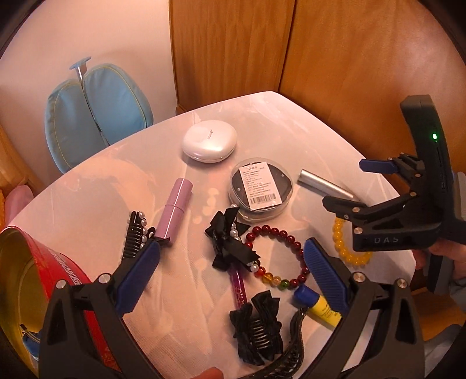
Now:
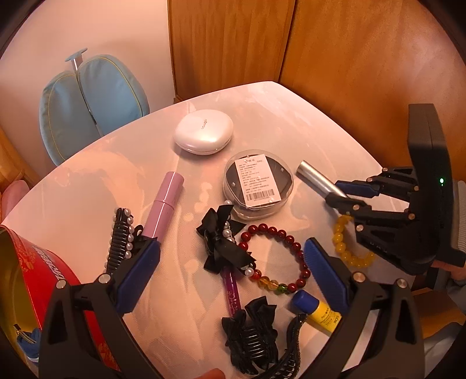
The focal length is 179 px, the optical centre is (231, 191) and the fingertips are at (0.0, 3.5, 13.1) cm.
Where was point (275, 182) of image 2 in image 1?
[276, 187]
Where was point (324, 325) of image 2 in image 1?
[325, 318]
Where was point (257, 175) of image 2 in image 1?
[259, 181]
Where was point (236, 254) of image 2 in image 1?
[242, 251]
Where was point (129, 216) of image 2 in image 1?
[142, 218]
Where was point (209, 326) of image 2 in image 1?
[217, 320]
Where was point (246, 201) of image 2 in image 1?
[251, 204]
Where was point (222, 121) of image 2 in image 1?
[226, 131]
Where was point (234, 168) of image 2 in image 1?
[239, 175]
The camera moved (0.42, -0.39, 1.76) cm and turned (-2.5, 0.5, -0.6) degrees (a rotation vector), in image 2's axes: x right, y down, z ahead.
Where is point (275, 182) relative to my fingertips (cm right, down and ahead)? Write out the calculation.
In image 1: (276, 187)
Lens distortion: small
Corrected for the turn = (276, 187) rotated by (2.5, -0.5, 0.6) degrees = (275, 180)
Parallax in y = 180 − 182 = -2 px, too small to triangulate
Depth by eye ≈ 17.9 cm
Right of the camera = (x − centre x) × depth ÷ focal length = (275 − 231) × 17.9 ÷ 179 = 4.4 cm
Down from the camera = (y − centre y) × depth ÷ focal length = (182 − 191) × 17.9 ÷ 179 = -0.9 cm
Offset = (right, down, depth) − fingertips = (4.4, -0.9, 17.9) − (0.0, 3.5, 13.1) = (4.4, -4.4, 4.8) cm
Between the fingers? no
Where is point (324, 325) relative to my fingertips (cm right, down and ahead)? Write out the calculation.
In image 1: (325, 318)
Lens distortion: too large to triangulate
Depth by eye ≈ 11.5 cm
Right of the camera ≈ 8.7 cm
Down from the camera ≈ 12.6 cm
Offset = (right, down, depth) − fingertips = (8.7, 12.6, 11.5) − (0.0, 3.5, 13.1) = (8.7, 9.1, -1.6) cm
Between the fingers? no
